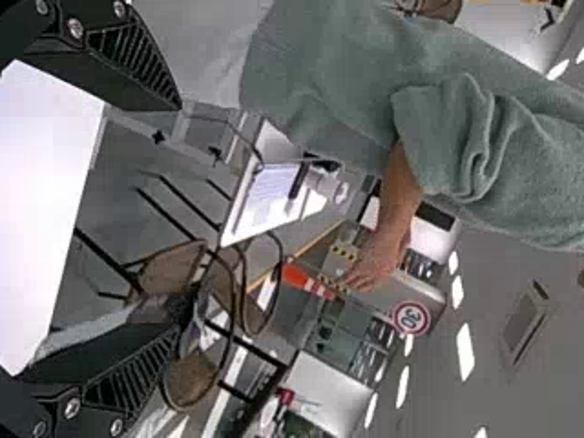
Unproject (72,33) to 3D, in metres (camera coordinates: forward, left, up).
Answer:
(0.114, 0.061, 0.052)

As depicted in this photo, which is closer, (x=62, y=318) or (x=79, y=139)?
(x=79, y=139)

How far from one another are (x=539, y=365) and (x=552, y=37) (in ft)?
22.001

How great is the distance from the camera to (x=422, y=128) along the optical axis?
1.701 ft

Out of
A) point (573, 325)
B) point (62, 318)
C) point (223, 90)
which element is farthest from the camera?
point (573, 325)

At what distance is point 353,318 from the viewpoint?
851.9 centimetres

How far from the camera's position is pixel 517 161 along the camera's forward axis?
49.9cm

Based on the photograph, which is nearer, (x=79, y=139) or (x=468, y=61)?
(x=79, y=139)

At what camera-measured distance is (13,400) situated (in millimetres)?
99

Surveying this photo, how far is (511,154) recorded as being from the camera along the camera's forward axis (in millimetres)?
499

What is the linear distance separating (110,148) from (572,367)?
3.328 metres

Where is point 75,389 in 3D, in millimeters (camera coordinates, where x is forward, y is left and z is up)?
(116, 61, -48)

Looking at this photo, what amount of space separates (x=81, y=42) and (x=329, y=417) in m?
7.771

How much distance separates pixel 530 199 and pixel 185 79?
0.570 metres

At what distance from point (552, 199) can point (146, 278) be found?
132.8cm

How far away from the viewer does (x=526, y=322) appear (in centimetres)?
380.6

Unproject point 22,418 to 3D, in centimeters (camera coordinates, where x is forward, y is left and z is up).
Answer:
(10.0, 6.5, -4.8)

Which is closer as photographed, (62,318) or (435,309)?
(62,318)

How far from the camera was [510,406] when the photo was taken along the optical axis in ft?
11.160

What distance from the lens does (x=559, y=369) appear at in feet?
9.526

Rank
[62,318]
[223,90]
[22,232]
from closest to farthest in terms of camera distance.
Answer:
[22,232] → [223,90] → [62,318]

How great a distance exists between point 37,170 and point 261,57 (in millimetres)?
373

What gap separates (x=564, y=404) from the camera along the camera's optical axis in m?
2.660
